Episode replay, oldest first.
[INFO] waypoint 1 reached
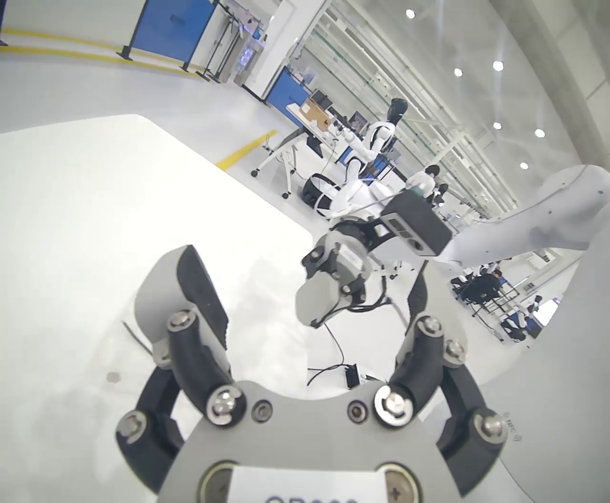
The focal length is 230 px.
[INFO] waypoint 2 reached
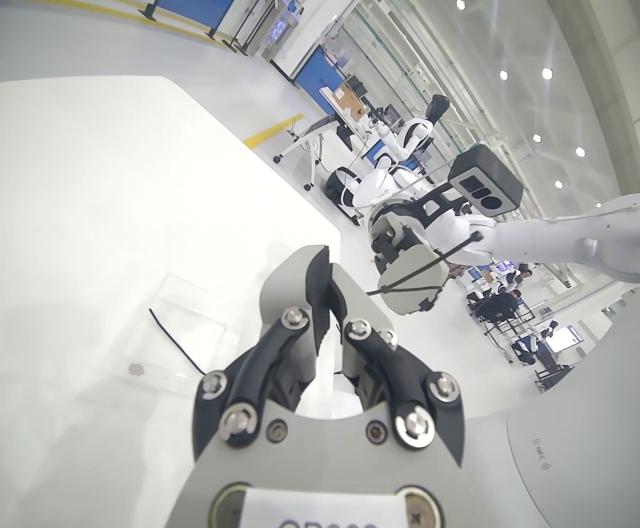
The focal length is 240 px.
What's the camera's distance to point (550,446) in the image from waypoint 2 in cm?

approximately 28.7 cm

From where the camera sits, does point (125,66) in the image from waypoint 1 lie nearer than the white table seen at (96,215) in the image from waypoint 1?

no

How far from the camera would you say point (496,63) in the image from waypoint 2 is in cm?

approximately 386.2 cm

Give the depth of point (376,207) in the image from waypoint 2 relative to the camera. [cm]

approximately 30.7 cm

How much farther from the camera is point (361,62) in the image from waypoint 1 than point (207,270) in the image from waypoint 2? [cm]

437.5 cm

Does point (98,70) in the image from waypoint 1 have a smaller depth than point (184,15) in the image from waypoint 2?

yes

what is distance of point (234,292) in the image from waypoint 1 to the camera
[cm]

approximately 39.3 cm

